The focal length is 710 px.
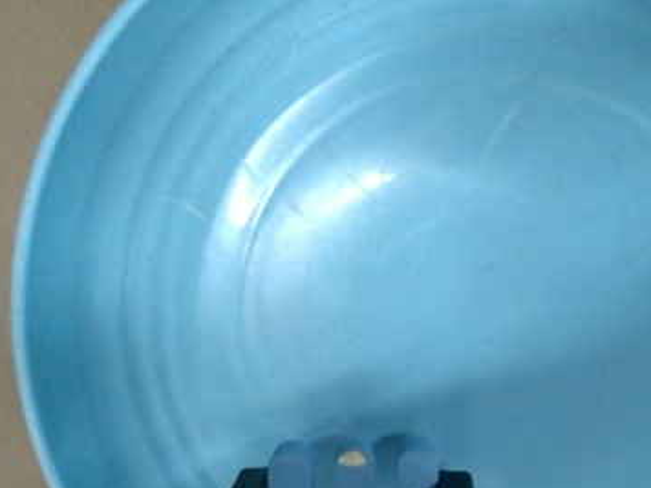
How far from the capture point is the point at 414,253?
154 millimetres

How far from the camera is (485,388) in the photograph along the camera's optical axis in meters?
0.16

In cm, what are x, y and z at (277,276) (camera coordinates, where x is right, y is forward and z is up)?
(-1.1, 16.3, -0.8)

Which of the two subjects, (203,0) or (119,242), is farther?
(119,242)

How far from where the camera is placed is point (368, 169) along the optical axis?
0.15 metres

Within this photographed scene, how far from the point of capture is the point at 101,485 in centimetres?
16.5

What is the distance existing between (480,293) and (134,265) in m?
0.08

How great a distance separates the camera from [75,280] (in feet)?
0.53

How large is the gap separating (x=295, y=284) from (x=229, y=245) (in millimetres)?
17

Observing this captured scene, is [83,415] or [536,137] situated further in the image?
[83,415]

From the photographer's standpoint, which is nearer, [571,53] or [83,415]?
[571,53]

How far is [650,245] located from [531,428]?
48 mm

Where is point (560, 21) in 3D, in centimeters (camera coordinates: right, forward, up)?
(4.6, 13.7, 4.4)

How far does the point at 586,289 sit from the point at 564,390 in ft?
0.08

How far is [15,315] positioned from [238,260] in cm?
4.7

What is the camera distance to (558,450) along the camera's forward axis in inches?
6.05

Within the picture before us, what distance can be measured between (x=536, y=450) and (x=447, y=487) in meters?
0.03

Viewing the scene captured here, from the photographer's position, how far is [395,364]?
16.0 cm

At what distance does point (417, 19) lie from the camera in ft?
0.47

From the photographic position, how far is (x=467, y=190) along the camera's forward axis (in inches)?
5.88

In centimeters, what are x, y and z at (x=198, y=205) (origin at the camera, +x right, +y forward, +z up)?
(-2.8, 16.2, 0.8)
